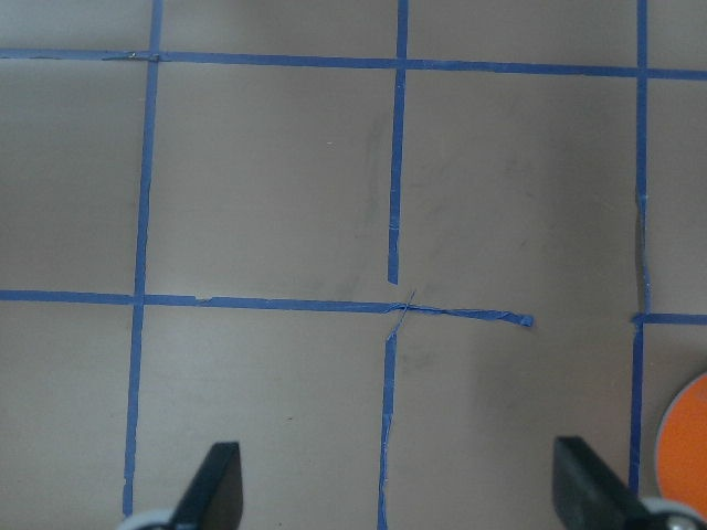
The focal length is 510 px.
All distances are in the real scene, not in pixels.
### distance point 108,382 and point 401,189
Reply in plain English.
My estimate is 33.6 cm.

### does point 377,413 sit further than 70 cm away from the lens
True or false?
false

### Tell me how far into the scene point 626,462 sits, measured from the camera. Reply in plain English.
Close to 48.3 cm.

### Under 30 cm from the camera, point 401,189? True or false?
false

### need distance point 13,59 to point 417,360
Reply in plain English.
About 49.3 cm apart.

